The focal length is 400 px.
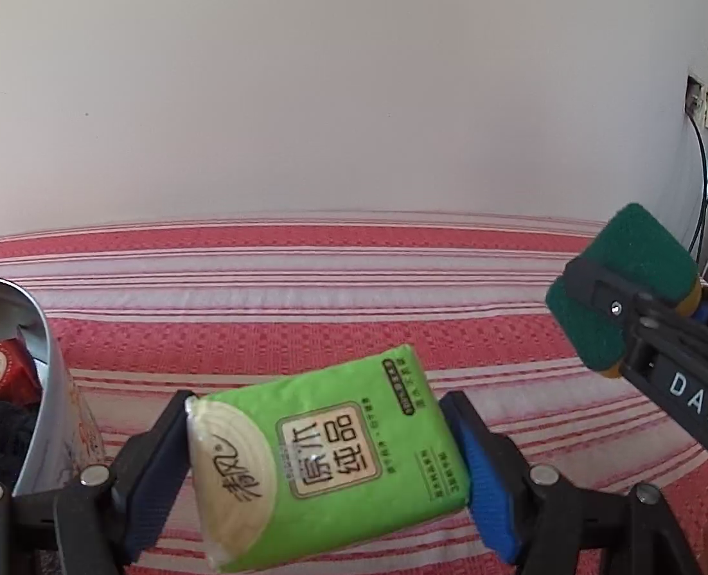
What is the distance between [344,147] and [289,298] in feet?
0.703

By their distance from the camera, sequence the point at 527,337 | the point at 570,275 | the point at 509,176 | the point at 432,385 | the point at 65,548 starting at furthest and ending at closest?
the point at 509,176, the point at 527,337, the point at 432,385, the point at 570,275, the point at 65,548

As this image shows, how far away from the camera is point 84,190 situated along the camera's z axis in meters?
0.384

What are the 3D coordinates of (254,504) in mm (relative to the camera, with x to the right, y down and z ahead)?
(-22, 50, 79)

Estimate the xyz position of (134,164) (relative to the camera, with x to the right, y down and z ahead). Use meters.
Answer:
(-0.247, -0.142, 0.384)

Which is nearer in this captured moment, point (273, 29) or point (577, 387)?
point (577, 387)

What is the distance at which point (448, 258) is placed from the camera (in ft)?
1.225

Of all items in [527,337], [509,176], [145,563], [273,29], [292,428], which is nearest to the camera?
[292,428]

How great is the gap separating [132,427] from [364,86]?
0.385 meters

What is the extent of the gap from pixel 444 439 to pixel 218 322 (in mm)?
210

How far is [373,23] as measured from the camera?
13.80 inches

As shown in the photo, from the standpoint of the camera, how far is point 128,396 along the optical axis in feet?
0.646

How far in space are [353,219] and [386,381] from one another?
13.73 inches

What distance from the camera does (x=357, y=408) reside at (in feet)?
0.314

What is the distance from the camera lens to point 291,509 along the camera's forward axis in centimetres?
8.0

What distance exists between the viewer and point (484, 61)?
390 mm

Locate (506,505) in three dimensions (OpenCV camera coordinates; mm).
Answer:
(32, 44, 68)

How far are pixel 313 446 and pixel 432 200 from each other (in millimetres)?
434

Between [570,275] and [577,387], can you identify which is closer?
[570,275]

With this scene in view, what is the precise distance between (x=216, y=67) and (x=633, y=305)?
41.0 cm

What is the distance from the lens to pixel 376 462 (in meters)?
0.088

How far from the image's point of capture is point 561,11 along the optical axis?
35.9cm

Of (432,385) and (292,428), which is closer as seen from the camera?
(292,428)
